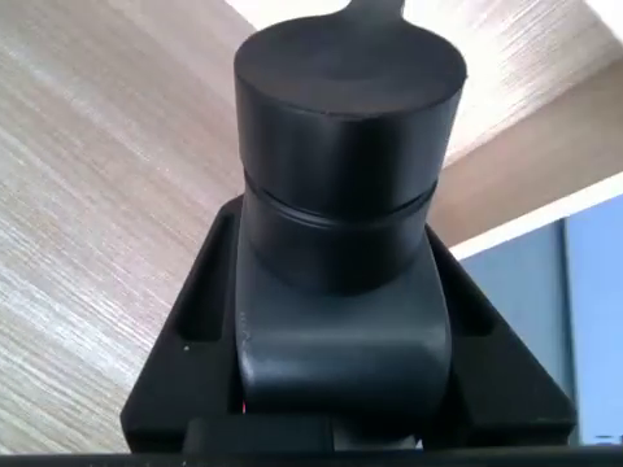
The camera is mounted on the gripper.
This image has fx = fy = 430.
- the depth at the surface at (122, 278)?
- About 275 mm from the camera.
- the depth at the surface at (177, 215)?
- About 317 mm from the camera.
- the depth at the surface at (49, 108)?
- About 291 mm from the camera.
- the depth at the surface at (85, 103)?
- About 308 mm from the camera.
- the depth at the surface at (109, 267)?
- About 273 mm from the camera.
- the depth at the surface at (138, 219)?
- About 298 mm from the camera.
